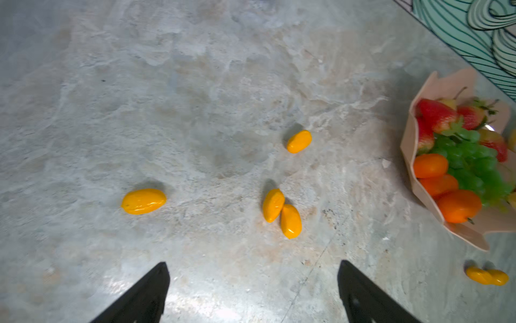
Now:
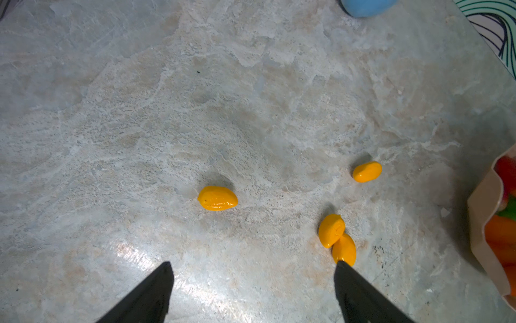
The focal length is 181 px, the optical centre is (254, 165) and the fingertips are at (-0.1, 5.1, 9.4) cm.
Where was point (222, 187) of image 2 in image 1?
[149, 189]
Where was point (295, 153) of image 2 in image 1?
[224, 139]
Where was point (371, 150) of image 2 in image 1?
[302, 121]
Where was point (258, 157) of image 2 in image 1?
[185, 151]
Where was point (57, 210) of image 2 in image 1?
out of view
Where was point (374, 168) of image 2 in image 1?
[303, 136]
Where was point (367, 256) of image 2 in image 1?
[318, 221]
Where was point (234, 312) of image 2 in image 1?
[189, 310]
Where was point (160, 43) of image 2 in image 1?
[53, 59]
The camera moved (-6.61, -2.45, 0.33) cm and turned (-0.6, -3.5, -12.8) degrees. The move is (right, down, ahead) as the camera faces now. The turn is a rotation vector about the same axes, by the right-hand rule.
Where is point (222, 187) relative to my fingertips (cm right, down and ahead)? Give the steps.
Same point in image 1: (149, 189)
Lens distortion: small
Corrected for the turn = (149, 189) rotated by (0.6, 3.5, 12.8) degrees = (161, 164)
Parallax in x = 161 − 222 = -61 px
Pixels from centre = 161 − 254 = -93 px
Depth = (focal length × move right − pixels from centre × move ahead) / parallax = (181 × (-6.61) − (-93) × 0.33) / (-61) = (-1196.41 − (-30.69)) / (-61) = -1165.72 / (-61) = 19.1 cm
Right of the camera ≈ -3.4 cm
Down from the camera ≈ 2.1 cm
From the fingertips = (right, down, depth) − fingertips = (-3.4, 2.1, 19.1) − (-0.1, 5.1, 9.4) = (-3.3, -3.0, 9.7) cm
Between the fingers? no
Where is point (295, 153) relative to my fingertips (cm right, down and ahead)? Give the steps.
Same point in image 1: (224, 139)
Lens distortion: small
Corrected for the turn = (224, 139) rotated by (0.6, 3.5, 12.8) degrees = (242, 133)
Parallax in x = 242 − 295 = -53 px
Pixels from centre = 242 − 254 = -12 px
Depth = (focal length × move right − pixels from centre × move ahead) / parallax = (181 × (-6.61) − (-12) × 0.33) / (-53) = (-1196.41 − (-3.96)) / (-53) = -1192.45 / (-53) = 22.5 cm
Right of the camera = (x − centre x) × depth / focal length = (295 − 254) × 22.5 / 181 = 5.1 cm
Down from the camera = (y − centre y) × depth / focal length = (153 − 165) × 22.5 / 181 = -1.5 cm
From the fingertips = (right, down, depth) − fingertips = (5.1, -1.5, 22.5) − (-0.1, 5.1, 9.4) = (5.2, -6.6, 13.1) cm
Between the fingers? no
